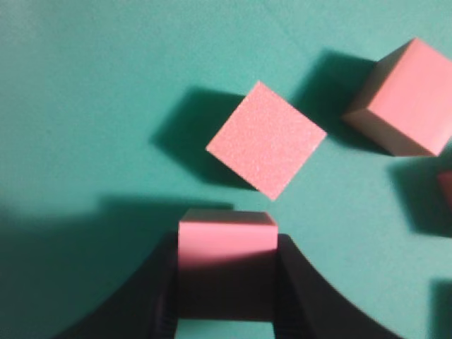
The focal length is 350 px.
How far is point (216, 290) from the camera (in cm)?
10.5
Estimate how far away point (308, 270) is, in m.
0.09
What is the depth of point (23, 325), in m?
0.15
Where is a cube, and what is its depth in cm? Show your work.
Position in the image: (227, 252)
Endpoints: (178, 263), (275, 266)
Span in pixels = √((275 - 178)² + (266 - 263)²) = 97 px
Physical span ≈ 2.9 cm
Depth = focal length · physical span / span in pixels = 350 · 2.9 / 97 = 10.5 cm
